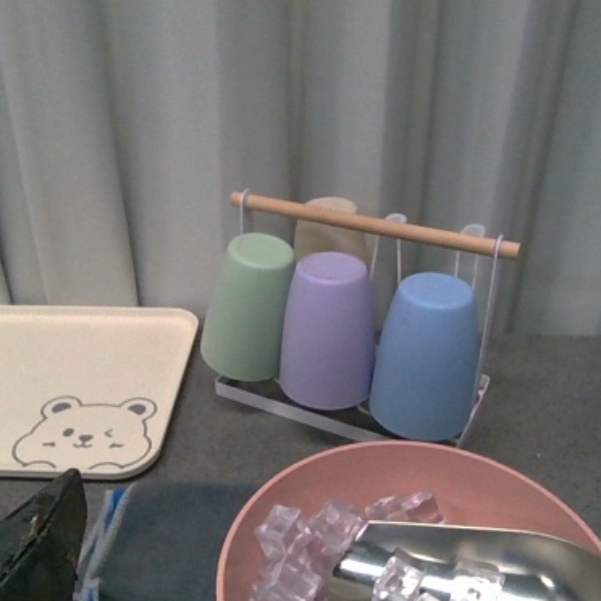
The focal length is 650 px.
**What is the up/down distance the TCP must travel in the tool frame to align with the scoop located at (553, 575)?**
down by 18.3cm

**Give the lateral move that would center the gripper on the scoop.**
right by 12.2cm

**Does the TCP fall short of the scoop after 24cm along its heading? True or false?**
false

